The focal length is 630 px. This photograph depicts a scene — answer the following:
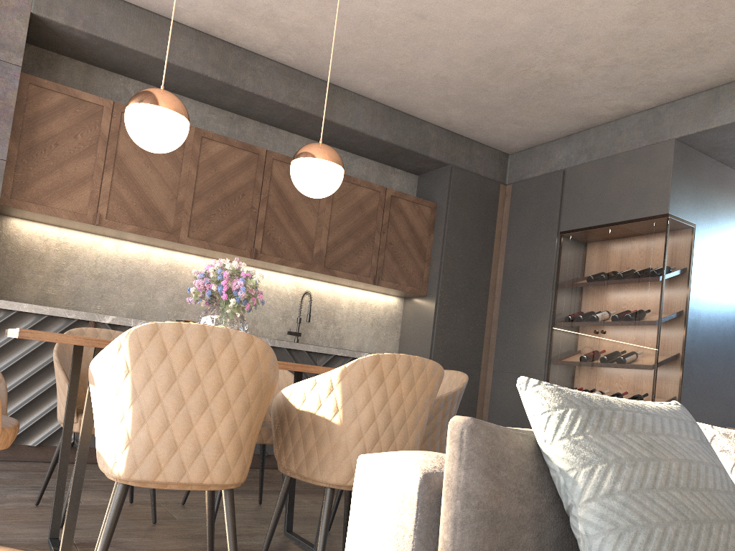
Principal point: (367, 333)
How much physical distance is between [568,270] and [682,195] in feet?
3.35

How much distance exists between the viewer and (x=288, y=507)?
2874 millimetres

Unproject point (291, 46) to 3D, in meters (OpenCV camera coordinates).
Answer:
(-0.55, -2.07, 4.58)

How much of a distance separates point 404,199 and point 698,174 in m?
2.33

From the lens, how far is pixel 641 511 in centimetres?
109

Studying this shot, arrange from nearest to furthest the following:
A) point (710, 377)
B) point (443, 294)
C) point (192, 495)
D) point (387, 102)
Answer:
point (192, 495) → point (710, 377) → point (387, 102) → point (443, 294)

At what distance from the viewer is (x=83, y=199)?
4.23 meters

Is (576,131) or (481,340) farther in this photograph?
(481,340)

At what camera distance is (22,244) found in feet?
14.2

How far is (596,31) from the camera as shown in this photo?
3941mm

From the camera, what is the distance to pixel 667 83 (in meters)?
4.47

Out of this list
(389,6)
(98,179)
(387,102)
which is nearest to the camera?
(389,6)

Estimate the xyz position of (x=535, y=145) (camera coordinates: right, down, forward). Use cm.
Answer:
(155, -173, 582)

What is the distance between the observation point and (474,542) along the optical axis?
1125 mm

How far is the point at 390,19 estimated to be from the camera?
4078 millimetres

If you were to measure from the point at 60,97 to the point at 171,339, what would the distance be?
3.30m

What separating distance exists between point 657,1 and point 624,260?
6.15 feet

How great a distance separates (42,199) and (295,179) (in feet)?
7.35

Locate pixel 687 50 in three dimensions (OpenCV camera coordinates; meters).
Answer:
(2.04, -1.80, 4.03)

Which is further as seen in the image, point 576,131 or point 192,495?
point 576,131

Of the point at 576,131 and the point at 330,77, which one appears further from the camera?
the point at 576,131

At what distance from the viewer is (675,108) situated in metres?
4.68

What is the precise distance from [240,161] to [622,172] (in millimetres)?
2980
